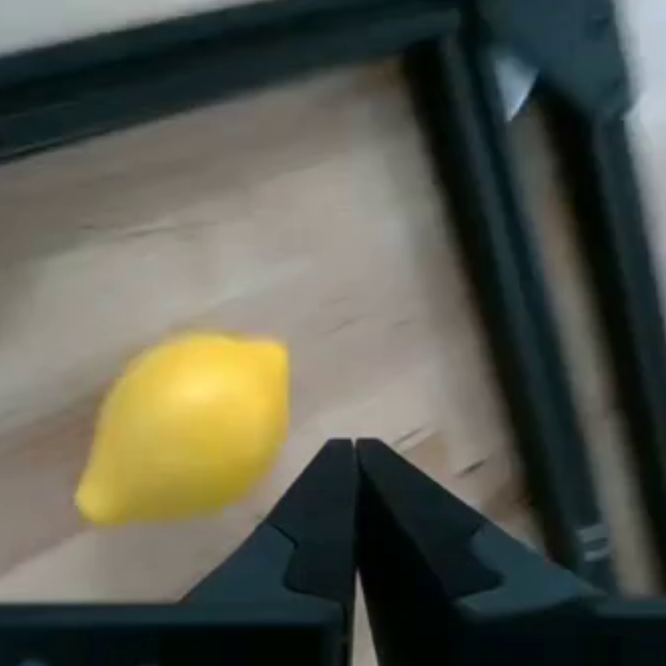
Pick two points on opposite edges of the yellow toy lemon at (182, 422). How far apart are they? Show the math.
True size: about 4.3 cm
Edge pixels: (182, 336), (182, 518)
Apparent size = 518 - 336 = 182 px
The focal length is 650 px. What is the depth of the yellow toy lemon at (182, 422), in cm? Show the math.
Depth = focal length * true size / apparent size = 650 * 4.3 / 182 = 15.4 cm
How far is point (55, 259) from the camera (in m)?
0.176
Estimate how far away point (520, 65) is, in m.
0.214
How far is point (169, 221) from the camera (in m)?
0.190
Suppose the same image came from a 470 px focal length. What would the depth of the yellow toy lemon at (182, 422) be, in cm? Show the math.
Depth = focal length * true size / apparent size = 470 * 4.3 / 182 = 11.1 cm
